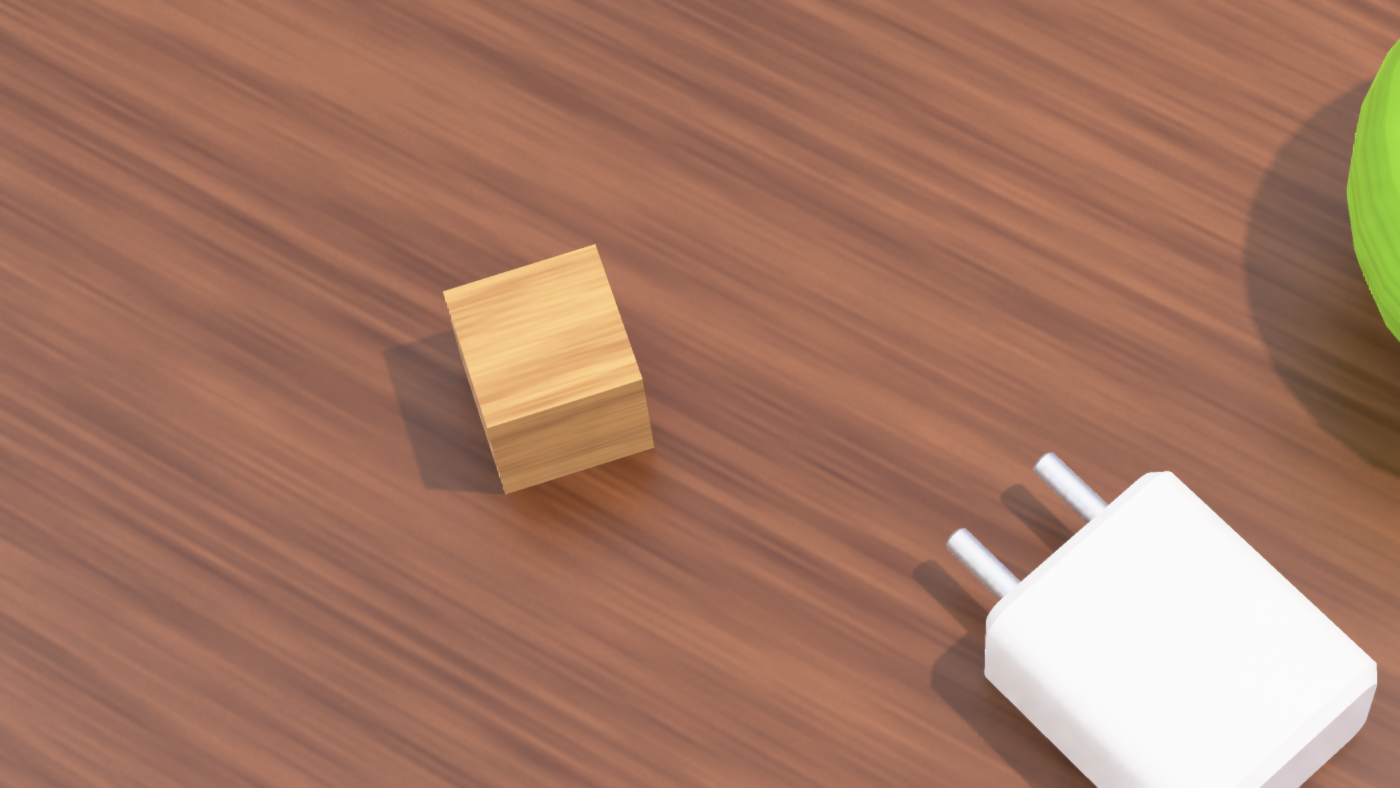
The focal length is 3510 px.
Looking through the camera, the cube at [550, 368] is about 55 cm away.
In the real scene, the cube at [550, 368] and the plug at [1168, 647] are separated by 11 cm, point to point.
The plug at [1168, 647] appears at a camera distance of 52 cm.
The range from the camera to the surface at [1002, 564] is 54 cm.
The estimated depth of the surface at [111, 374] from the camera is 58 cm.
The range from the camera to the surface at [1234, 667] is 52 cm.
